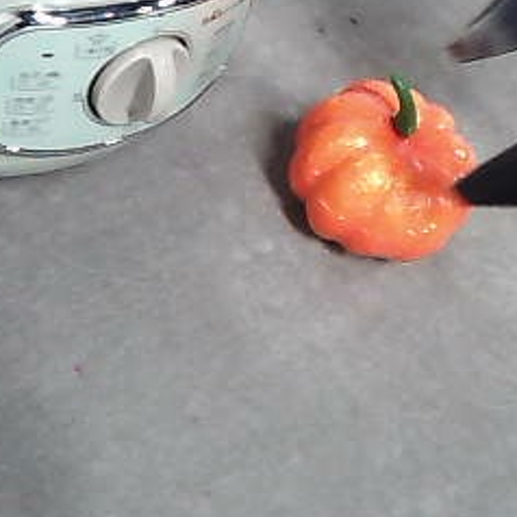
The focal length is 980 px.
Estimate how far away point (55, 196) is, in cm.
41.6
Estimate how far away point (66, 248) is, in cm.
40.2
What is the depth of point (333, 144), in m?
0.429
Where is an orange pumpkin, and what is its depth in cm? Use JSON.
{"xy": [381, 157], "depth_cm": 42.6}
